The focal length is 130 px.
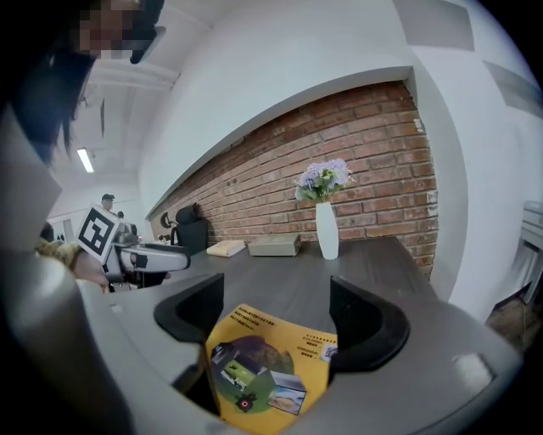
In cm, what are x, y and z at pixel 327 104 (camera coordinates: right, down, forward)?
(25.0, -52.0, 46.6)

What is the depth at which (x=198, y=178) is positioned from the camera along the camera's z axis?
1081 millimetres

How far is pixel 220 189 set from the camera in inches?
36.98

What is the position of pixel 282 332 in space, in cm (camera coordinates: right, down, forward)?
(1.6, 24.0, 20.4)

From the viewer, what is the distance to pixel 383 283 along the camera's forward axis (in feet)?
0.800

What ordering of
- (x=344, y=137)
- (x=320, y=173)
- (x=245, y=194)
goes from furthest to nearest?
(x=245, y=194)
(x=344, y=137)
(x=320, y=173)

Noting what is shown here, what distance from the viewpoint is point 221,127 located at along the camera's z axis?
636 millimetres

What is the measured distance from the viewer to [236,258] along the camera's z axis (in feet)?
2.136

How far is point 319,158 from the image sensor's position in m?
0.551

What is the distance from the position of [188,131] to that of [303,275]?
127.1 cm

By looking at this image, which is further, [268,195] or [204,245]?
[204,245]

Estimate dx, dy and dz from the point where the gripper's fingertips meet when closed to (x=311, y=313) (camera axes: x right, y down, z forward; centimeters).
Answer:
(9.1, 17.0, 13.1)

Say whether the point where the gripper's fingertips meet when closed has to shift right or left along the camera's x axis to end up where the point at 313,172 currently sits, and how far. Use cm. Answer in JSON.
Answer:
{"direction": "right", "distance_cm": 11.6}

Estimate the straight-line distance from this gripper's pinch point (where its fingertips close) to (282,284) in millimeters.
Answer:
318

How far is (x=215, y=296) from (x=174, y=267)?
136 millimetres

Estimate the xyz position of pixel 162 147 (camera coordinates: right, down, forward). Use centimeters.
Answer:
(-143.4, -85.9, 121.8)

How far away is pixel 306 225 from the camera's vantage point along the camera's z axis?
0.650m

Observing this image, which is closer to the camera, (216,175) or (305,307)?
(305,307)

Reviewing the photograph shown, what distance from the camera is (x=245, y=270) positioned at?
19.94 inches

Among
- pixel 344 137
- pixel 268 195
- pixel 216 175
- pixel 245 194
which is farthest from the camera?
pixel 216 175

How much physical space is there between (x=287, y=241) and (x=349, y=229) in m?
0.300

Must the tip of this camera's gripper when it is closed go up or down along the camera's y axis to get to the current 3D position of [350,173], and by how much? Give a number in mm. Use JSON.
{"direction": "up", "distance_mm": 231}

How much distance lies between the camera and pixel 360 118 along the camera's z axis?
1.368 ft

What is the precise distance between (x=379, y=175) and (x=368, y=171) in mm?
51

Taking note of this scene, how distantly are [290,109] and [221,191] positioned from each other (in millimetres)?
728

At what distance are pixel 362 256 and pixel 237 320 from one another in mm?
448

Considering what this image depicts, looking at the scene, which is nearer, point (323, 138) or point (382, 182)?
point (382, 182)
